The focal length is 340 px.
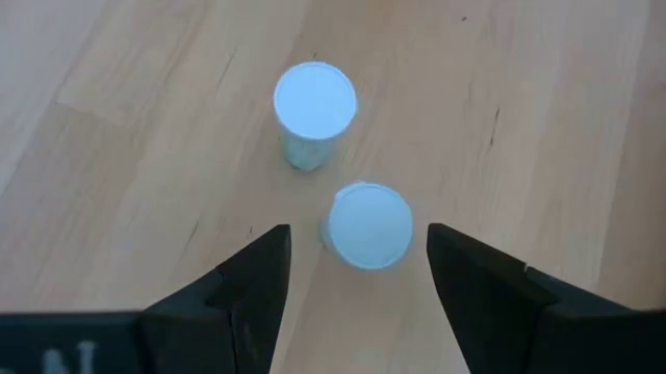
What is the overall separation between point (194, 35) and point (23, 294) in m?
0.140

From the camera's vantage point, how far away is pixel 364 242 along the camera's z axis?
0.100 m

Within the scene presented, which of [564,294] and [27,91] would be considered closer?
[564,294]

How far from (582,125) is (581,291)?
0.157 metres

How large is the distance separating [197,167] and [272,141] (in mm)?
37

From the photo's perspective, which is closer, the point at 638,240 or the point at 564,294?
the point at 564,294

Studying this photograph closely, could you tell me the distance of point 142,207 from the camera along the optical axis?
15.4cm

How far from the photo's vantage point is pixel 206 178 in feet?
0.521

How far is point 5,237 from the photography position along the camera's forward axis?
0.480ft

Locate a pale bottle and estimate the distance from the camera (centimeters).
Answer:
(368, 225), 10.1 centimeters

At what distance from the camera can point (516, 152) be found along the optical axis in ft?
0.581

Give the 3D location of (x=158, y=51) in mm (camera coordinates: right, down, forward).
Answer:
(-87, -67, 166)

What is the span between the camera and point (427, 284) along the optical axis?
162mm

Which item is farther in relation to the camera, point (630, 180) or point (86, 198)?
point (630, 180)

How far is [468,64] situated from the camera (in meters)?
0.182

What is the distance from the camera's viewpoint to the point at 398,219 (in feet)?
0.333

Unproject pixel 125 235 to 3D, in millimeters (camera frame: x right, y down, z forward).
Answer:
(-94, 23, 151)

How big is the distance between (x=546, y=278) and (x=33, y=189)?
0.198 metres
